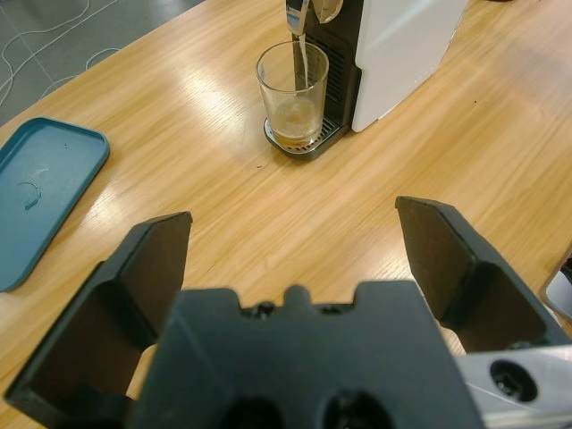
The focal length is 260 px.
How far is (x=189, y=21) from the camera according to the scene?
0.47 m

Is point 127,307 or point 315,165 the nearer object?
point 127,307

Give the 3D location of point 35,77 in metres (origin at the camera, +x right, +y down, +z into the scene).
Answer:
(-1.620, -0.975, 1.607)

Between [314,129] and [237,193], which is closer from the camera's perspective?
[314,129]

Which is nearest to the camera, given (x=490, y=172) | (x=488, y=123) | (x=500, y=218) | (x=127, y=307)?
(x=127, y=307)

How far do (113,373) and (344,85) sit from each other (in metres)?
0.31

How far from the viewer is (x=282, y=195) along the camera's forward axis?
13.18 inches

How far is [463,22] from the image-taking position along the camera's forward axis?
43.5cm

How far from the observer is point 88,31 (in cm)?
174.5

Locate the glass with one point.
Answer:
(294,89)

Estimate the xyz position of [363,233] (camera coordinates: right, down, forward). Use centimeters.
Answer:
(8.4, 0.2, 31.0)

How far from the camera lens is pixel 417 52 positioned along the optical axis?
0.31 m

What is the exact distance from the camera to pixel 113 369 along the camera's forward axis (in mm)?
73

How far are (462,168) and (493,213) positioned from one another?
2.61 inches

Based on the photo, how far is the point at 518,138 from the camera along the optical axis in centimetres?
34.6

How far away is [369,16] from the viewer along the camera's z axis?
213 millimetres

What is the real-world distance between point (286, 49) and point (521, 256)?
339 mm

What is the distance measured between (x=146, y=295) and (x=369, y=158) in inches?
12.75
